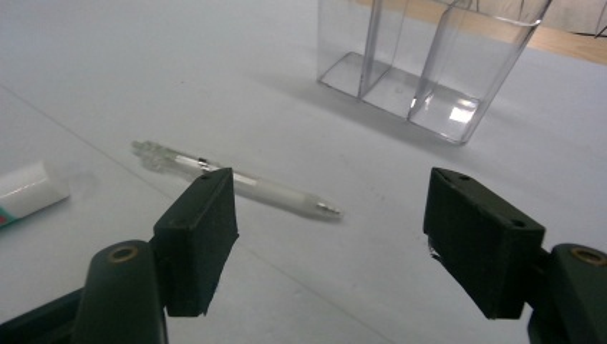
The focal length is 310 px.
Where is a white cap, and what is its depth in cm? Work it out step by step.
Location: (32, 188)
Edge pixels: (23, 168), (39, 207)
Size in pixels = √((39 − 23)² + (207 − 168)²) = 42 px
Physical size ≈ 2.4 cm
Depth = focal length × physical size / size in pixels = 310 × 2.4 / 42 = 17.7 cm
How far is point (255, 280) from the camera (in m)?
0.161
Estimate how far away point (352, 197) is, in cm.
19.1
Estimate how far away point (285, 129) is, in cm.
22.8
